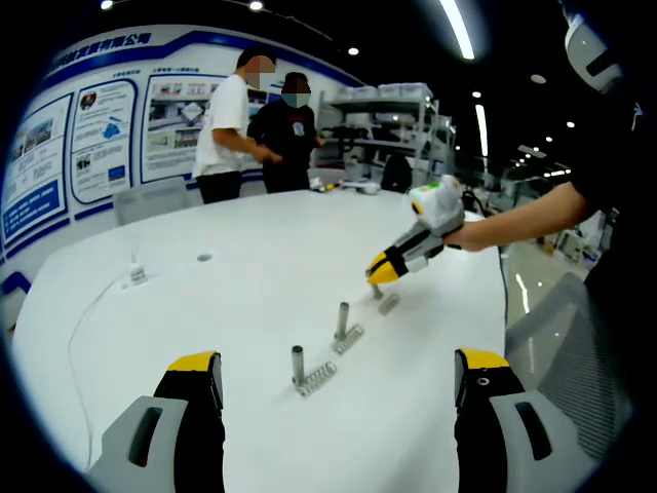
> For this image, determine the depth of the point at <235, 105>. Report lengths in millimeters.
848 millimeters.
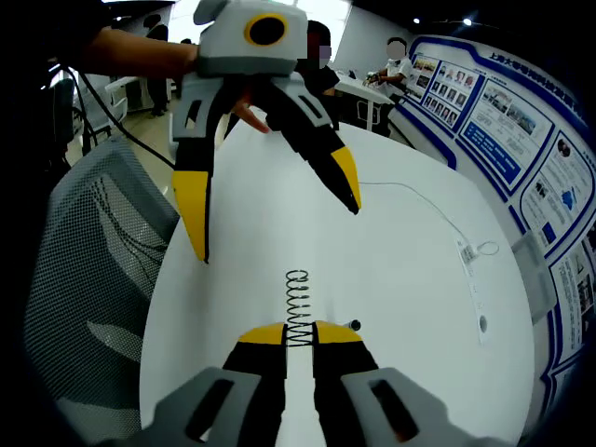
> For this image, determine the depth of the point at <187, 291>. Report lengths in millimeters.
199 millimeters.
